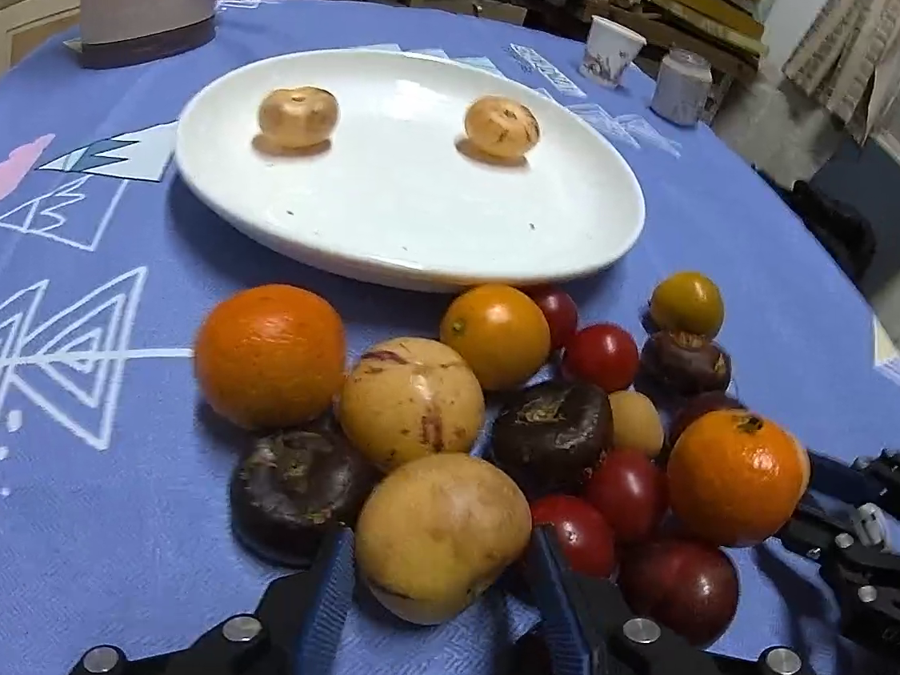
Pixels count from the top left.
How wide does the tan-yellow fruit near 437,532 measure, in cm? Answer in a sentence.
The tan-yellow fruit near 437,532 is roughly 4.3 centimetres across.

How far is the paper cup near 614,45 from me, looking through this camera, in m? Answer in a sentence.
In this image, the depth of the paper cup near 614,45 is roughly 0.447 metres.

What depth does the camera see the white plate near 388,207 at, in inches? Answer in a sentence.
From where the picture was taken, the white plate near 388,207 is about 8.8 inches away.

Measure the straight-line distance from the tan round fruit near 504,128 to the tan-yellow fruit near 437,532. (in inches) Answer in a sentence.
The straight-line distance between the tan round fruit near 504,128 and the tan-yellow fruit near 437,532 is 9.5 inches.

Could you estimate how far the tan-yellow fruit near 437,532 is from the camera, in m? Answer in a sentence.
The z-distance from the camera to the tan-yellow fruit near 437,532 is 0.107 metres.

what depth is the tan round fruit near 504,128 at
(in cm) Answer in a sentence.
The distance from the camera to the tan round fruit near 504,128 is 25.0 centimetres.

